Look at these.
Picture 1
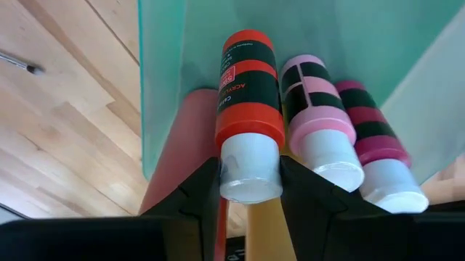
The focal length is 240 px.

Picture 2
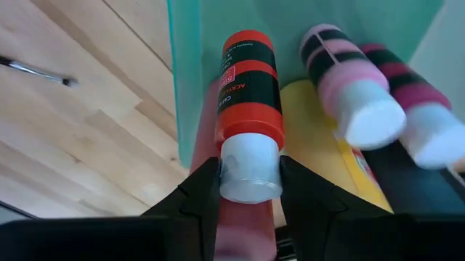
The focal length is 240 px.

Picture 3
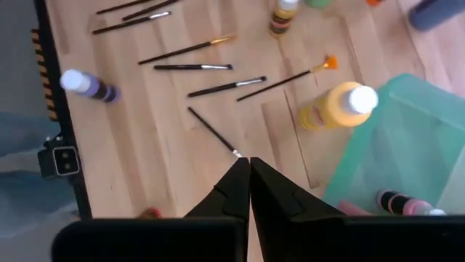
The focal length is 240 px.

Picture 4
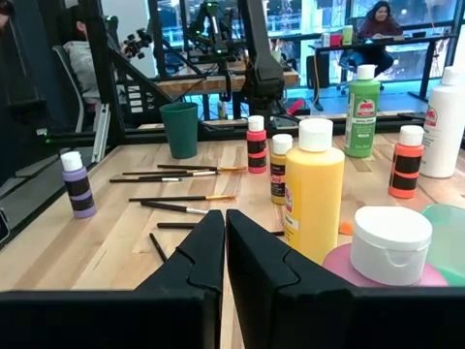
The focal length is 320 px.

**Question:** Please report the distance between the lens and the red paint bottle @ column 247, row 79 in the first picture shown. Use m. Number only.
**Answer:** 0.117

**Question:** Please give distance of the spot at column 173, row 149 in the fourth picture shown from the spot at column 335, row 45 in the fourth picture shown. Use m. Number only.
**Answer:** 3.661

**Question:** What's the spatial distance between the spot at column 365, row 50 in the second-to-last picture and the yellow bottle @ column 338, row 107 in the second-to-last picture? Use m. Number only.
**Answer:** 0.213

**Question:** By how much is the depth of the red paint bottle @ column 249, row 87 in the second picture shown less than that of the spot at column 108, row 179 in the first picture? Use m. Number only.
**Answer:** 0.188

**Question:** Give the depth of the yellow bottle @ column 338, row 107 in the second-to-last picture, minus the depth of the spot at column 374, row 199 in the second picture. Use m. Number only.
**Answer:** 0.139

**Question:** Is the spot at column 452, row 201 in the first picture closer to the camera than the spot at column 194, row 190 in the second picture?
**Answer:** No.

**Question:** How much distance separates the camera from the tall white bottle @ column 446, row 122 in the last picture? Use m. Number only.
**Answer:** 0.489

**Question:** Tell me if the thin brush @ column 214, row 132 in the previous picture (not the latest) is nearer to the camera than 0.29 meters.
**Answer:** No.

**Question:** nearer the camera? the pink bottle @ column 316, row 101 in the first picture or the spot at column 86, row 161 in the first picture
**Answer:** pink bottle @ column 316, row 101 in the first picture

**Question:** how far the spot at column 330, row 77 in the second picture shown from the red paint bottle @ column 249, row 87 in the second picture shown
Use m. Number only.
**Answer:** 0.051

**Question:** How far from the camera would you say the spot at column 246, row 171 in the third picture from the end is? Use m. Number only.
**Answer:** 0.089

